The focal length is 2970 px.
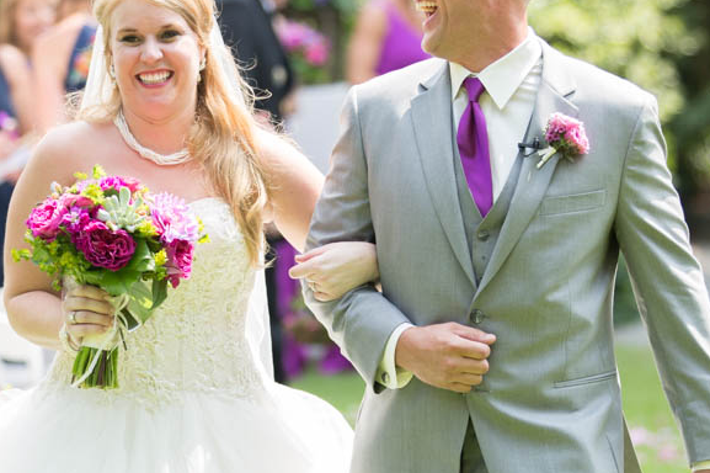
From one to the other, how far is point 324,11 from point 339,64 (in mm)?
627

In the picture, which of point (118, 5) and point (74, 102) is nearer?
point (118, 5)

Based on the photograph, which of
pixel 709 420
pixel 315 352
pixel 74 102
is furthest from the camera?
pixel 315 352

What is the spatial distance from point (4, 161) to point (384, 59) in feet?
8.94

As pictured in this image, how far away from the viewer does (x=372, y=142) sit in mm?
7058

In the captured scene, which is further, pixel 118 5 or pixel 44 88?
pixel 44 88

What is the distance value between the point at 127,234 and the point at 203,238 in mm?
542

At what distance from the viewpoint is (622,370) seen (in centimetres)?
1897

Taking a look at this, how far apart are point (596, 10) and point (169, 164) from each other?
1623 centimetres

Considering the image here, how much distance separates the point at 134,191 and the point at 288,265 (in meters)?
11.2

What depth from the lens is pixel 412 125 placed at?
6.96 meters

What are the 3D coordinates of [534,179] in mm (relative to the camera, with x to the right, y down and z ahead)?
(403, -128, 6670)

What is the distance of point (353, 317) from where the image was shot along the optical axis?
22.4 feet

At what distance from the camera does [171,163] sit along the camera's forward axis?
7.84m

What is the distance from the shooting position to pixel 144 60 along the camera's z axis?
24.7 ft

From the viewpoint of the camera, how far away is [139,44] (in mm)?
7598

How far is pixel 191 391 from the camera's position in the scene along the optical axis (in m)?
7.64

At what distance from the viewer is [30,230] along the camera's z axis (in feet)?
22.3

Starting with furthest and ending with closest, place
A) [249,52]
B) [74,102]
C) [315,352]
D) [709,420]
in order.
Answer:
[315,352]
[249,52]
[74,102]
[709,420]

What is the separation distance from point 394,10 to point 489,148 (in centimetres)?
1000

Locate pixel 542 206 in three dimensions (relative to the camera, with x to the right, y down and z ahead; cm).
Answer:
(42, -7, 668)

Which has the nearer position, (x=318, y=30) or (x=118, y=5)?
(x=118, y=5)

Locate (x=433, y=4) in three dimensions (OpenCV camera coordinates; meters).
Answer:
(0.18, -0.54, 6.88)
